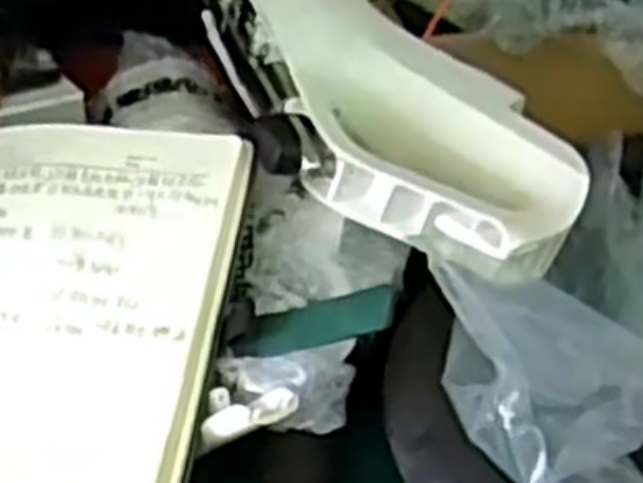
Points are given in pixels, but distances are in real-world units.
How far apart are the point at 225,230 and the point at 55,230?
0.08 m

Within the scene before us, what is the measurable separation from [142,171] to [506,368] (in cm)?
22.0

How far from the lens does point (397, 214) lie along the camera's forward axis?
54.4 centimetres

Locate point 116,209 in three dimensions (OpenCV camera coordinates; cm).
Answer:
(-9.5, -1.5, 54.3)

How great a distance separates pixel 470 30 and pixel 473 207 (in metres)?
0.19

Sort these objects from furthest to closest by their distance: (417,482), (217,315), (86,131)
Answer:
(86,131) > (217,315) > (417,482)

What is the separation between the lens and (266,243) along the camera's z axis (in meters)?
0.55

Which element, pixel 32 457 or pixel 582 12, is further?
pixel 582 12

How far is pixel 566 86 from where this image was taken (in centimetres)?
69.0

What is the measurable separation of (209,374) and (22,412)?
81 millimetres

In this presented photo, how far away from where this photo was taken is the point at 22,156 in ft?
1.87

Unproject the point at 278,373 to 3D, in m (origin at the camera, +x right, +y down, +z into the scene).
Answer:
(-0.018, 0.056, 0.496)

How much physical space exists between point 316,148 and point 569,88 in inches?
7.90

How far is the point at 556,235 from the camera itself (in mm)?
537

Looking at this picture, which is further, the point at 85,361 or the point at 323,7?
the point at 323,7

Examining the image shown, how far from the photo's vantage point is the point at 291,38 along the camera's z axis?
0.58 m

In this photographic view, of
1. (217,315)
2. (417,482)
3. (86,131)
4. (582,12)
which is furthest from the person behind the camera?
(582,12)

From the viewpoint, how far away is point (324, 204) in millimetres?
558

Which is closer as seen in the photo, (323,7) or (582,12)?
(323,7)

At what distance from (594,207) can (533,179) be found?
0.299 feet

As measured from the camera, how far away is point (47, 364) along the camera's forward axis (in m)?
0.50

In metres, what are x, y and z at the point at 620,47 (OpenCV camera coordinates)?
(0.156, -0.101, 0.652)

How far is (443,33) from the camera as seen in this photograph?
0.70m
